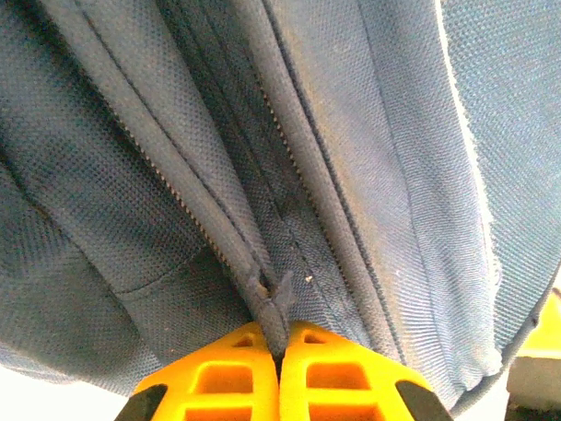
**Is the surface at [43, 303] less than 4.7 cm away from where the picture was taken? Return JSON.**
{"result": false}

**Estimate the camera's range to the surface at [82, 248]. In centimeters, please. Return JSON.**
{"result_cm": 7.7}

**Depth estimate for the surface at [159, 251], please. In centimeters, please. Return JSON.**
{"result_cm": 8.3}

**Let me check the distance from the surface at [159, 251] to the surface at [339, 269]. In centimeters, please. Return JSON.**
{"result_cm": 4.3}

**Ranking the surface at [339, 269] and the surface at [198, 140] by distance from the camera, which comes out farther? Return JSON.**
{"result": "surface at [339, 269]"}

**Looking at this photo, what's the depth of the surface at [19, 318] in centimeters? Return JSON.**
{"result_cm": 7.8}

